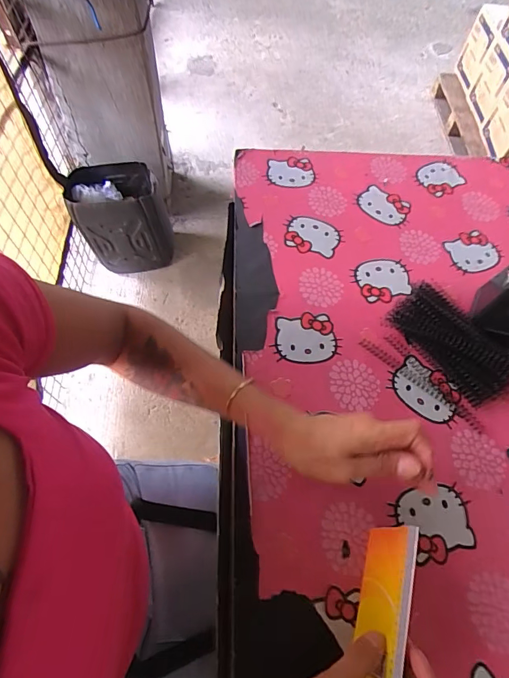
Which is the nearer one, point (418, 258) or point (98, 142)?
point (418, 258)

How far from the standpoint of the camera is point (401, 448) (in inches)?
13.98

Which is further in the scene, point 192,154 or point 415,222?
point 192,154

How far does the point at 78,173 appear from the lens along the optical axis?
1.463m

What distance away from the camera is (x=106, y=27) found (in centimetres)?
118.2

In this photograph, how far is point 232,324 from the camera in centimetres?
55.7

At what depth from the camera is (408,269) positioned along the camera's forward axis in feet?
2.029

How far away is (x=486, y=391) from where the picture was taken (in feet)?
1.662

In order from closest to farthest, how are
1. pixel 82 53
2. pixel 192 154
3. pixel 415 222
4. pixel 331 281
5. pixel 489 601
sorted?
pixel 489 601
pixel 331 281
pixel 415 222
pixel 82 53
pixel 192 154

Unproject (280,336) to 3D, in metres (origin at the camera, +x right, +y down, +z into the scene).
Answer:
(0.034, -0.003, 0.546)

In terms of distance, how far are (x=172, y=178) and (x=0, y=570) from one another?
2.024m

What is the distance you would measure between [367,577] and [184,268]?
1501 mm

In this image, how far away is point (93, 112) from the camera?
1.414 metres

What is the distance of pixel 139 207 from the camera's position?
1.404 metres

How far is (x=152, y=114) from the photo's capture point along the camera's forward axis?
150.3 cm

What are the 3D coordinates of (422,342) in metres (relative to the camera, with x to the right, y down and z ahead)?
(0.220, 0.005, 0.537)

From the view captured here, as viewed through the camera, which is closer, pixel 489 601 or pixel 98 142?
pixel 489 601

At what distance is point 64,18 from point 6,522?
1430 millimetres

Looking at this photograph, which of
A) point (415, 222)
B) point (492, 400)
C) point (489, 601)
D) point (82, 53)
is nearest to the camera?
point (489, 601)

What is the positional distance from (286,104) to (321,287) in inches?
86.11

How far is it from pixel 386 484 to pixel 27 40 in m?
1.503

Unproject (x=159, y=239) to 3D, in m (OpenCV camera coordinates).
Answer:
(-0.382, -0.401, 1.653)

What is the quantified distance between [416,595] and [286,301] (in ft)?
1.208
